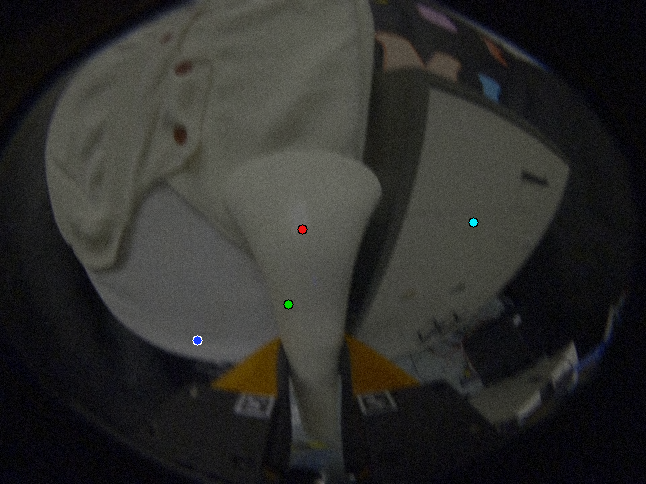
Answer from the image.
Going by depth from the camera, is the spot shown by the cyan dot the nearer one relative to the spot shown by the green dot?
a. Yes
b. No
b. No
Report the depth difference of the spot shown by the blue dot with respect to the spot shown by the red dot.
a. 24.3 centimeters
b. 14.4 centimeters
b. 14.4 centimeters
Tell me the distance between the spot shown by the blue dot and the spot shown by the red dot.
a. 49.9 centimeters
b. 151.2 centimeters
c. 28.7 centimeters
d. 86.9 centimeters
c. 28.7 centimeters
